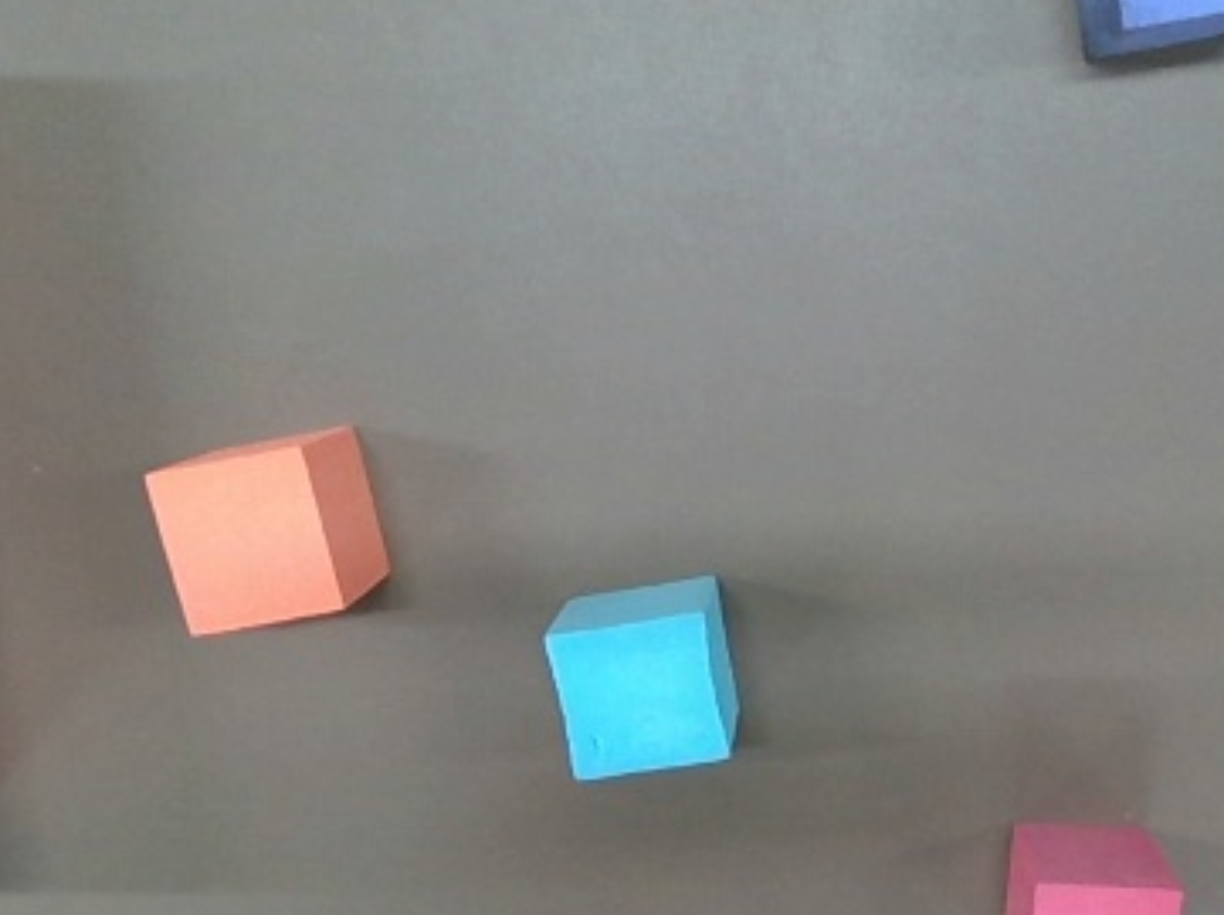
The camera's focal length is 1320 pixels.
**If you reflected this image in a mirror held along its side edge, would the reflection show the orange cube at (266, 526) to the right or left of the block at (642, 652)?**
right

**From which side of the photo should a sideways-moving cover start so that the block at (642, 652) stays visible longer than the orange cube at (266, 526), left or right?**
left

